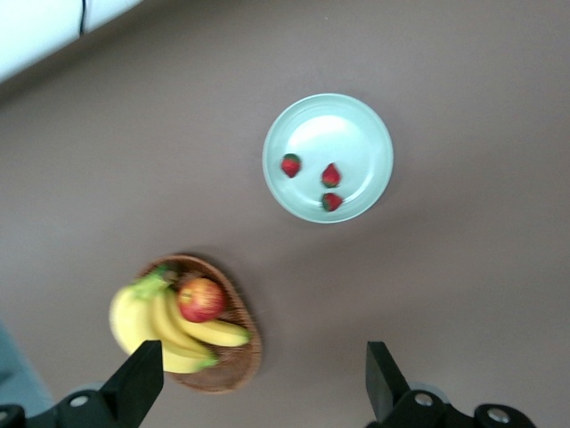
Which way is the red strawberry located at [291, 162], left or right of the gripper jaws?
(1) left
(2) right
(2) right
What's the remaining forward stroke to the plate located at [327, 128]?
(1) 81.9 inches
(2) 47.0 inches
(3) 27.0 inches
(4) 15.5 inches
(4) 15.5 inches
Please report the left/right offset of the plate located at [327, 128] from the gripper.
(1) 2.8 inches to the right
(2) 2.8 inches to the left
(1) 2.8 inches to the right
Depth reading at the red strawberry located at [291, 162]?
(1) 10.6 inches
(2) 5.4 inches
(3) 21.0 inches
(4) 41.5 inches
(3) 21.0 inches
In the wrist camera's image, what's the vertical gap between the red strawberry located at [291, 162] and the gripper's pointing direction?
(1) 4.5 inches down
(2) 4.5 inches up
(2) 4.5 inches up
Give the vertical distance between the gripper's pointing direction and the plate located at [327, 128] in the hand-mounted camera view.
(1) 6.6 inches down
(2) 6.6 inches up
(2) 6.6 inches up
